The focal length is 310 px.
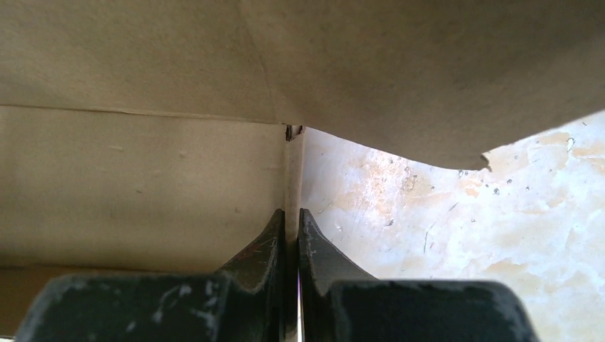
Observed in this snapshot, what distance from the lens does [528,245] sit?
0.159 m

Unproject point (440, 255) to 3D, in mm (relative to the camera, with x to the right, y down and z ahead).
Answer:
(73, 44, 162)

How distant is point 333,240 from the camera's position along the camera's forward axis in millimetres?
162

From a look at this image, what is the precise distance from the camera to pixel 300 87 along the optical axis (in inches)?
4.96

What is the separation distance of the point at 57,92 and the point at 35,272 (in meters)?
0.097

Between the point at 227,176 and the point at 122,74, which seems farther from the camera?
the point at 227,176

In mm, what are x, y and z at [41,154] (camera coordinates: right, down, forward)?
(-132, -9, 153)

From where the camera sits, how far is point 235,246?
159 mm

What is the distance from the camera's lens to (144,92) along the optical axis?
13.7 cm

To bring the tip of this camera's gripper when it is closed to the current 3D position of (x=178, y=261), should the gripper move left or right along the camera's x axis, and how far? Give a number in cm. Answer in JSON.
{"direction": "left", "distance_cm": 6.1}

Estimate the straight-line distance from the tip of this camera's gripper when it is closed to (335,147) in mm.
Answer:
38

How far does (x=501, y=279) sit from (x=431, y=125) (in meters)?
0.099

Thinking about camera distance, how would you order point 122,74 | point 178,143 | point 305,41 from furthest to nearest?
point 178,143, point 122,74, point 305,41

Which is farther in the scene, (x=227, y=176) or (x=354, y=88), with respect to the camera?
(x=227, y=176)

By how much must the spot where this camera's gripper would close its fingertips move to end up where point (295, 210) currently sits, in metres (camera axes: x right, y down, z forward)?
(0.000, -0.002, 0.004)

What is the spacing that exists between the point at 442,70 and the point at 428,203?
0.069m

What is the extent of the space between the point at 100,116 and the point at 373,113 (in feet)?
0.429

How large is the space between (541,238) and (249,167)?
0.154 meters

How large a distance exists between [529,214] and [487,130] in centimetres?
5.5

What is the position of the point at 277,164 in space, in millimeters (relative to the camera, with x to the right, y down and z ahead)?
(-13, -4, 152)

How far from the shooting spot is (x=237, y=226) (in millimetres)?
158

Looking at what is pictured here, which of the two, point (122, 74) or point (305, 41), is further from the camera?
point (122, 74)

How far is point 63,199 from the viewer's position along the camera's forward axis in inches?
6.20

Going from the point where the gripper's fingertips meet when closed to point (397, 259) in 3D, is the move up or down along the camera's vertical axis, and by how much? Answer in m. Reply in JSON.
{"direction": "down", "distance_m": 0.026}

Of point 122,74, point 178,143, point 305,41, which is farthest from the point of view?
point 178,143

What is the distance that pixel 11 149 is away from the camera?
153 mm

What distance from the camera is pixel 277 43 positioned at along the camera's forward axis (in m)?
0.109
